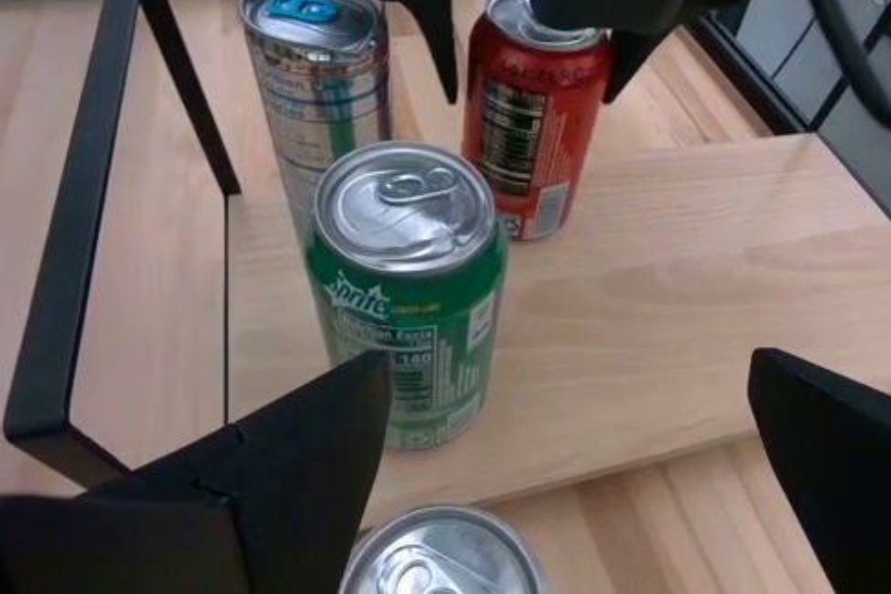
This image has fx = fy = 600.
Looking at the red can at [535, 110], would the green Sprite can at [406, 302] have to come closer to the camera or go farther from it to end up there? farther
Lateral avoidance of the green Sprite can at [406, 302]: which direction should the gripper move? right
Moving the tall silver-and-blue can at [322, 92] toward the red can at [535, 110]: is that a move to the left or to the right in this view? right
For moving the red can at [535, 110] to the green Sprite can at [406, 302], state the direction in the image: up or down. down
